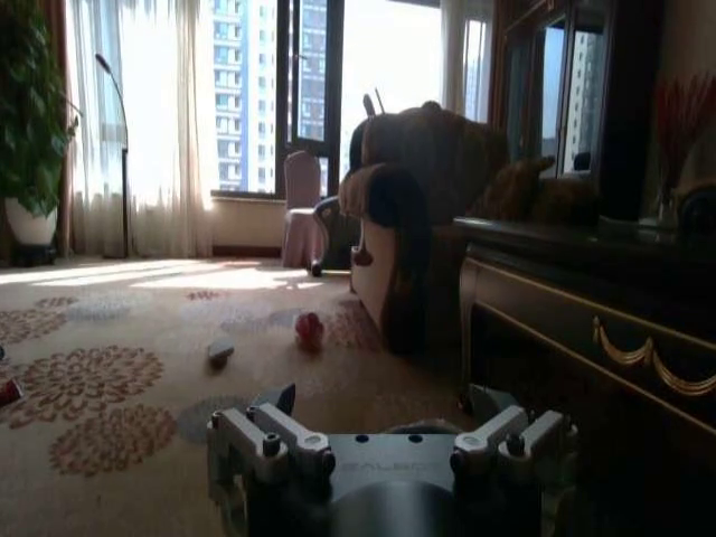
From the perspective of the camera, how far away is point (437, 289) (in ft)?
5.635

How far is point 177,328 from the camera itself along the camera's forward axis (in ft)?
6.128

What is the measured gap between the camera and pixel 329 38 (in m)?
4.095

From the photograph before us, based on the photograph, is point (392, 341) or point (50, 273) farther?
point (50, 273)

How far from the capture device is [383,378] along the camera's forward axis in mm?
1481

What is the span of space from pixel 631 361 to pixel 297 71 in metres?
4.071

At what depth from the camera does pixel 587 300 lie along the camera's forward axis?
774mm

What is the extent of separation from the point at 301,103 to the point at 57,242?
8.534 ft

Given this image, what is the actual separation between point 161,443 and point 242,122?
3520 mm

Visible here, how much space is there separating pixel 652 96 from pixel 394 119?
203.9 centimetres

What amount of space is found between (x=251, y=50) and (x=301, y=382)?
11.456 ft

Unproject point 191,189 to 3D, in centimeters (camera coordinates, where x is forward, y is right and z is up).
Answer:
(378.4, -178.3, 67.5)

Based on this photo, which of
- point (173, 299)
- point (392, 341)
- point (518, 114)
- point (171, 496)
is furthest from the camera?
point (518, 114)

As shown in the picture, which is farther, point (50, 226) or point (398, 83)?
point (398, 83)

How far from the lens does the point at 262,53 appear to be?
399.8 cm

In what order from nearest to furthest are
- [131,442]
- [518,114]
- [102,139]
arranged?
[131,442] → [102,139] → [518,114]

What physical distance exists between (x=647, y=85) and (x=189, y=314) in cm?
339.3

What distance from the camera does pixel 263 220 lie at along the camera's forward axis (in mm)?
4073

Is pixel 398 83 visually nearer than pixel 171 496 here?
No

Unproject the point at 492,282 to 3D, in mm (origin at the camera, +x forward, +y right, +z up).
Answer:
(1133, 402, -15)

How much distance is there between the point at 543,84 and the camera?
3.741 metres

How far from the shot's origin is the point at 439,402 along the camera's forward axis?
1335mm

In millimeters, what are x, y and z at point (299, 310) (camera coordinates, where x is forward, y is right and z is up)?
(2290, -400, -161)
